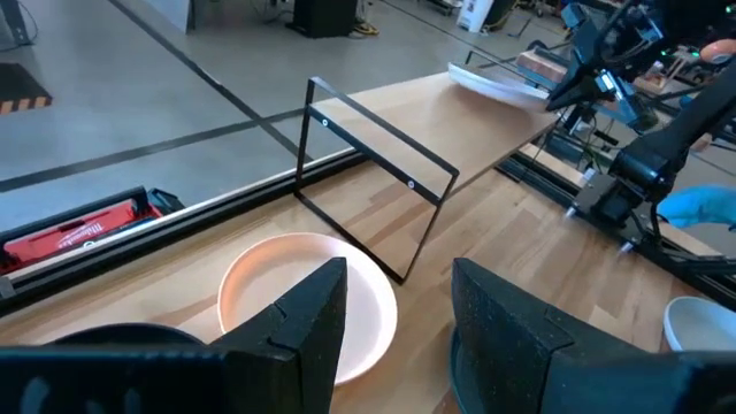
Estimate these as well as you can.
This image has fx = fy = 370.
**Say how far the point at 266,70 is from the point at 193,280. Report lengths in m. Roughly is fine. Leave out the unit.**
2.78

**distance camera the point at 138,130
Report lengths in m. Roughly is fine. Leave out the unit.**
1.93

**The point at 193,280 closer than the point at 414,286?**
Yes

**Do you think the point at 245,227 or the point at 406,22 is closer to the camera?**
point at 245,227

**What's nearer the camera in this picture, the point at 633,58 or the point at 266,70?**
point at 633,58

